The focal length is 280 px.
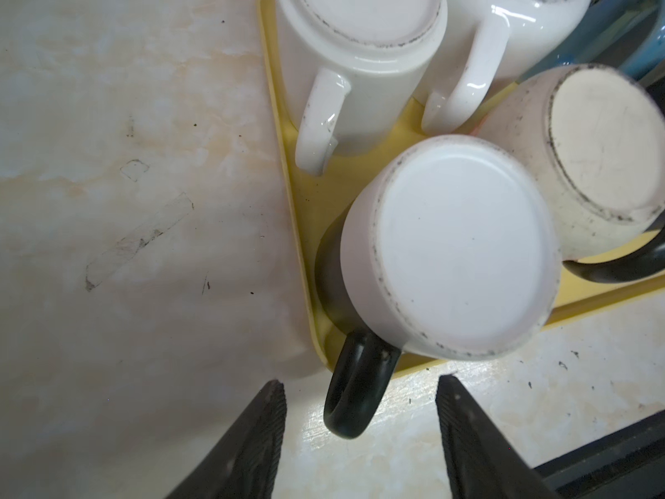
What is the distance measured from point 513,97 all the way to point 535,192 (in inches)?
2.22

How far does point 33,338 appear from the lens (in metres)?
0.165

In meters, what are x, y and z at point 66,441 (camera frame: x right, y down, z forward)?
(-0.134, 0.091, 0.161)

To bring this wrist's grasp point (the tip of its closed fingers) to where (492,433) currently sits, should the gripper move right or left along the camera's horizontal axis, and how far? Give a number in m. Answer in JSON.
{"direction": "right", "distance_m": 0.032}

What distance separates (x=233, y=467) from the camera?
67 millimetres

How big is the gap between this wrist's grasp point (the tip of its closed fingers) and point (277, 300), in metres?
0.095

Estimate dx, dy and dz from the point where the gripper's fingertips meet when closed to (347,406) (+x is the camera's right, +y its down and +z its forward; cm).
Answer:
(-0.3, 0.8, 1.1)

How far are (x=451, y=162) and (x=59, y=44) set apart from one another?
0.248m

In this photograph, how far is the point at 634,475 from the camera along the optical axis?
183 millimetres

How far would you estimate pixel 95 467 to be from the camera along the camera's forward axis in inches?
6.32

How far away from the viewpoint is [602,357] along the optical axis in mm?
195

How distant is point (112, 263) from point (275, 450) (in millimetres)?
145

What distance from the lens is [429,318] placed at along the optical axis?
80mm

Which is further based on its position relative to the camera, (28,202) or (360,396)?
(28,202)

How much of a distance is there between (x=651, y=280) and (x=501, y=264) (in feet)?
0.778

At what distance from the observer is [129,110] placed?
18.5 centimetres

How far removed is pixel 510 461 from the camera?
61 millimetres

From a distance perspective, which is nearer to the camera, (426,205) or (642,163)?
(426,205)

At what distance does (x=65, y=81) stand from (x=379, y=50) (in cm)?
19.6

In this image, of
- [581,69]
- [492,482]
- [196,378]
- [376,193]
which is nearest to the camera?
[492,482]

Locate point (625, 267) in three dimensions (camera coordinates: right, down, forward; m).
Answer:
(0.157, 0.009, 0.135)

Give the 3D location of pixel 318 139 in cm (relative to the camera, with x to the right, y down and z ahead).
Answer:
(-0.6, -4.9, 13.3)

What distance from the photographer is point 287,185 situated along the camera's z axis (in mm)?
177

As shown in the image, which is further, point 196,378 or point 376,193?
point 196,378

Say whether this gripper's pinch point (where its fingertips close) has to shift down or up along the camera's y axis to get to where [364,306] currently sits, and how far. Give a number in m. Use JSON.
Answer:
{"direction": "up", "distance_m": 0.030}

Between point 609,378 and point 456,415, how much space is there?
20.9cm

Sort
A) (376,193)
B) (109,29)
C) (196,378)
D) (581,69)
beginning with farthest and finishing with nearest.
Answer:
(109,29) > (196,378) > (581,69) > (376,193)
